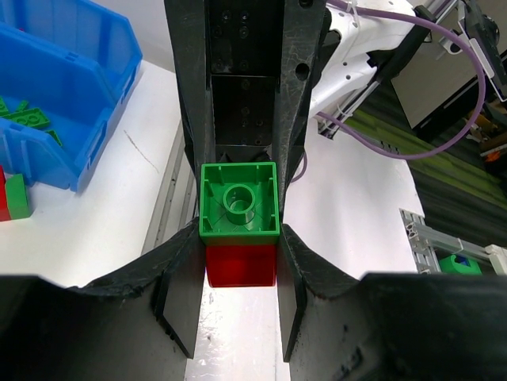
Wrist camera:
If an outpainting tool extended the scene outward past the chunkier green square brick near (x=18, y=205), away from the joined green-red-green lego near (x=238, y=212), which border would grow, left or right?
left
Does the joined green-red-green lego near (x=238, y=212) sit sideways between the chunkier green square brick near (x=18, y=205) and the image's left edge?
no
